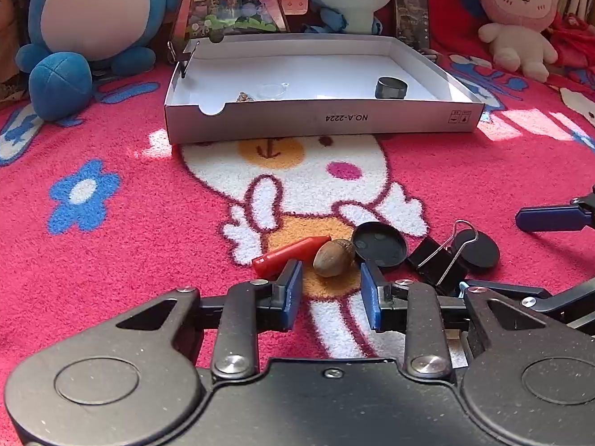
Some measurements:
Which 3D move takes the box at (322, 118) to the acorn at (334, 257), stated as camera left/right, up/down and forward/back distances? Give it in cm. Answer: right by 0.9 cm, then down by 9.2 cm, then back by 10.2 cm
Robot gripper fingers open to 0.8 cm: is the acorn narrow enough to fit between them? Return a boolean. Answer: false
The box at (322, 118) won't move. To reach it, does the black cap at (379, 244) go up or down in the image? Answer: up
